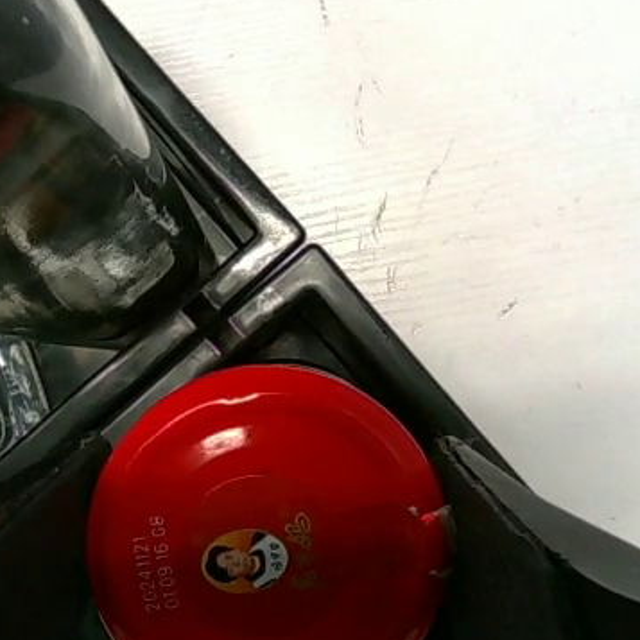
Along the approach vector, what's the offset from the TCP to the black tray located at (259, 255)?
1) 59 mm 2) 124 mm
1) 59 mm
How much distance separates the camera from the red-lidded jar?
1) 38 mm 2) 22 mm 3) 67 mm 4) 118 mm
4) 118 mm
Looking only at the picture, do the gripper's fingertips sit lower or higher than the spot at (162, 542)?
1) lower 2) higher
2) higher
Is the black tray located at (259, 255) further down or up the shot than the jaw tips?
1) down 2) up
2) up
